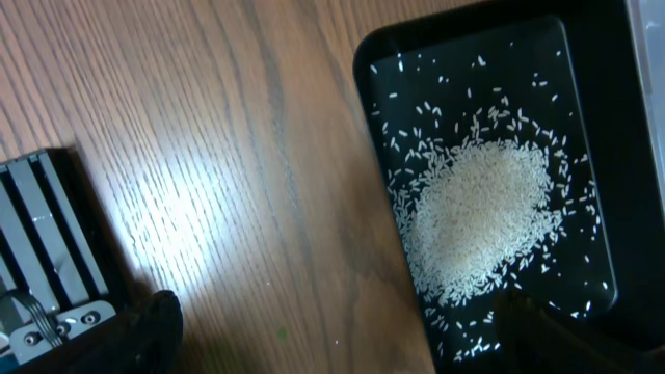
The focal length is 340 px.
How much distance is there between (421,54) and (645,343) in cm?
27.0

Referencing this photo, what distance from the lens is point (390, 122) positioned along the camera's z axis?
24.8cm

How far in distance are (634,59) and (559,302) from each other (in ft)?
0.620

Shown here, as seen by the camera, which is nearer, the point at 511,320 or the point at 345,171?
the point at 511,320

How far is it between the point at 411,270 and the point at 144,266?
0.200 m

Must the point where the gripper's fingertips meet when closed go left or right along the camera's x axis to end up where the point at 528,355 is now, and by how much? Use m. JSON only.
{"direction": "right", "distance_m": 0.045}

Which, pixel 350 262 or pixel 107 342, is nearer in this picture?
pixel 107 342

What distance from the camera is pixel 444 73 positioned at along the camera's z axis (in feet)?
0.814

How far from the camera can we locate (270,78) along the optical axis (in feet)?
0.791

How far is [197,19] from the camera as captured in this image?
9.17 inches

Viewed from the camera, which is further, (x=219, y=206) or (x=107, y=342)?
(x=219, y=206)

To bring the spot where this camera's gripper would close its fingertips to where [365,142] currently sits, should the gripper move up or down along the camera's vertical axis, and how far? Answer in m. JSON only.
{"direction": "up", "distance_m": 0.067}

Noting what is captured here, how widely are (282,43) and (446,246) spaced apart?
19.5 centimetres

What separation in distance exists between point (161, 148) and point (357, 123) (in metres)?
0.142

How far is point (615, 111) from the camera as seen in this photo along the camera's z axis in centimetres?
23.9

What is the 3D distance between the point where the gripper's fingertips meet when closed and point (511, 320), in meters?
0.046

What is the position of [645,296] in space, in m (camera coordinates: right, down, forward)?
(0.240, 0.084, 0.258)

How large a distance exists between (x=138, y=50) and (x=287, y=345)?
24.1cm

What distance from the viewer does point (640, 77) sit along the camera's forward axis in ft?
0.722

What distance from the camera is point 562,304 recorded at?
0.911 feet

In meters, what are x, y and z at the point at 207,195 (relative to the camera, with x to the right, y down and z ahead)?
(-0.093, 0.006, 0.245)

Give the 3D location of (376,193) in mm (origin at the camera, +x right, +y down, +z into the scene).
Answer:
(31, 4, 256)

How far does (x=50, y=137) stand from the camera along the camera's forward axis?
0.759 ft

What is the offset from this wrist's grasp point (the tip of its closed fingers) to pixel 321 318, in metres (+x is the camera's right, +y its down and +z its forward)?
(-0.010, 0.068, 0.166)

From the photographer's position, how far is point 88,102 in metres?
0.232
